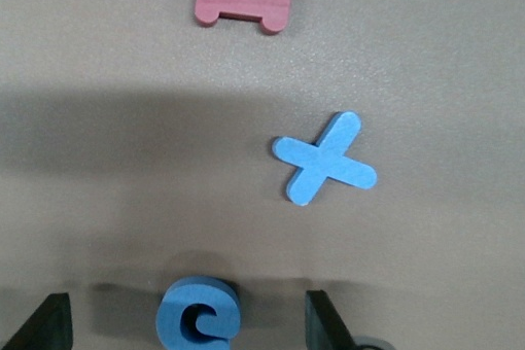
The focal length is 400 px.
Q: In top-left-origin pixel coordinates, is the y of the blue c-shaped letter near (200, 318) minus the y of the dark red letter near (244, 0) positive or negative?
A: positive
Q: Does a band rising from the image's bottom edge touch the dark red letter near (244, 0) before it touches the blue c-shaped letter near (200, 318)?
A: no
